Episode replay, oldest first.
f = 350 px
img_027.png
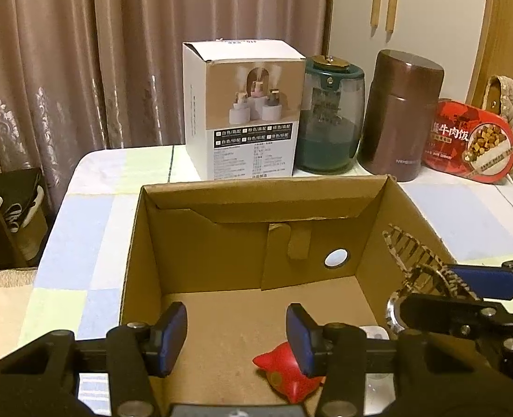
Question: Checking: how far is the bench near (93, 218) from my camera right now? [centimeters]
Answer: about 41.5 centimetres

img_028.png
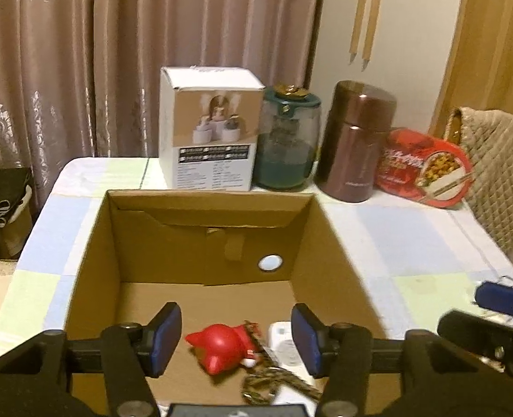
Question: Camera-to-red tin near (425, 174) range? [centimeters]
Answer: about 62.1 centimetres

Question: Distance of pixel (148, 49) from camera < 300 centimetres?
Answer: yes

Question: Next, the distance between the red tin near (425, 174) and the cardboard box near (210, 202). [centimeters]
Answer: about 47.3 centimetres

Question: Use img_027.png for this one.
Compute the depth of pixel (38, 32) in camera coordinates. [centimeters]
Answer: about 101.4 centimetres

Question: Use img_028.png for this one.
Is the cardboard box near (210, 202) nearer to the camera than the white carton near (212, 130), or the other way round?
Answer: the cardboard box

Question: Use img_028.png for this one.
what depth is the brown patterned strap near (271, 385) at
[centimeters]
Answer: about 29.0 centimetres

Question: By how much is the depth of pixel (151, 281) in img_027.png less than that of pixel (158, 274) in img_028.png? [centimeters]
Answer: 11.5 centimetres

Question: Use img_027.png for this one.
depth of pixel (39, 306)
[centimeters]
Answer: about 30.1 centimetres

